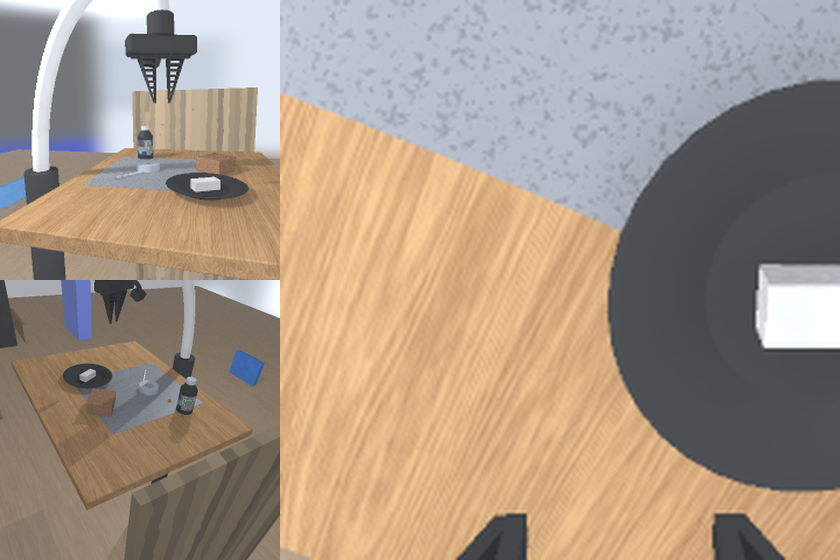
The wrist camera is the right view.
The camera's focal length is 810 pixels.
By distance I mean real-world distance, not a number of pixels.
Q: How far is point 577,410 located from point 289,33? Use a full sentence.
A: A string stretched from point 577,410 to point 289,33 would measure 19.6 cm.
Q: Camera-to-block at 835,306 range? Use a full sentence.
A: The distance from the camera to the block at 835,306 is 28.9 cm.
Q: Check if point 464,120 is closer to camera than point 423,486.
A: Yes.
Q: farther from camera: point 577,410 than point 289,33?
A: Yes.
